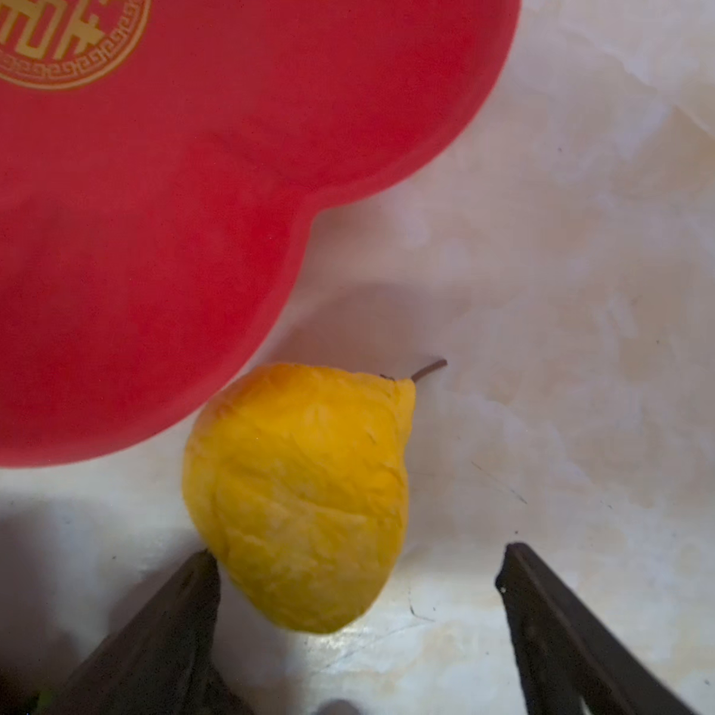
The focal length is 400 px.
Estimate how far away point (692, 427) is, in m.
0.137
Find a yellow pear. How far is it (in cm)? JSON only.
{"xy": [294, 485], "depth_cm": 7.7}
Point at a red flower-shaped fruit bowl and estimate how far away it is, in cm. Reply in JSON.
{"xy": [75, 169], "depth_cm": 11.8}
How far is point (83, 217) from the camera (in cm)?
10.9
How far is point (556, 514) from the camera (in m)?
0.132
